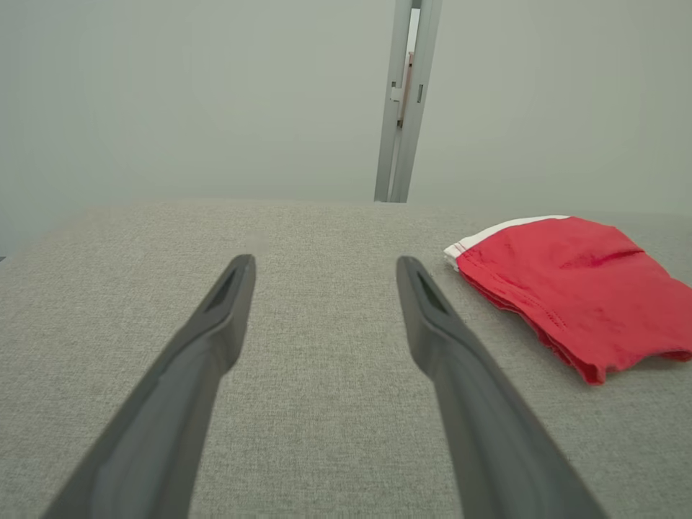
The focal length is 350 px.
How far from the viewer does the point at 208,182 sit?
31.01 inches

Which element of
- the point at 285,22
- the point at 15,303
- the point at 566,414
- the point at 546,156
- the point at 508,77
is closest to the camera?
the point at 566,414

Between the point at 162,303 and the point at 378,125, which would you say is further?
the point at 378,125

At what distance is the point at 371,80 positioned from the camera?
2.340 ft

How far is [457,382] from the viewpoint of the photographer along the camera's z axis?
74 millimetres

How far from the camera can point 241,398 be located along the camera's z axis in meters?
0.222

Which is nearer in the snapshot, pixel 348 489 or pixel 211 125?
pixel 348 489

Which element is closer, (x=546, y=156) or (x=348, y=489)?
(x=348, y=489)

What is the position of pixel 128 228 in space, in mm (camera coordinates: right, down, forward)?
(-260, -38, 398)

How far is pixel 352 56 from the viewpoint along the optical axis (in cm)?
68.7

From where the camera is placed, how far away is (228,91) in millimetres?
693

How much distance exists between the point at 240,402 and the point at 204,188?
0.684 meters

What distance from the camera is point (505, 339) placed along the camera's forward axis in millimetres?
282

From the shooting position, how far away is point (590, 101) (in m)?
0.765

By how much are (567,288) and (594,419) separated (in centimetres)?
9.3

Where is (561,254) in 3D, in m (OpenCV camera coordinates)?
(0.185, -0.005, 0.319)

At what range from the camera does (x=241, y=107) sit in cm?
71.2

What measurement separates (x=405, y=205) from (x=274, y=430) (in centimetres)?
37.1

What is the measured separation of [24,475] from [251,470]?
0.124 metres

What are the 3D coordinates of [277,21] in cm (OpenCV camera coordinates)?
(-12.8, -45.3, 64.1)

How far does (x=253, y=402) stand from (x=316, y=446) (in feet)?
0.157

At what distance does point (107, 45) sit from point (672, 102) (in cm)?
119.0

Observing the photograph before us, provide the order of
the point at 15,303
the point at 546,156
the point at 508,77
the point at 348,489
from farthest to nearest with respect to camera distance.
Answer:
the point at 546,156 → the point at 508,77 → the point at 15,303 → the point at 348,489
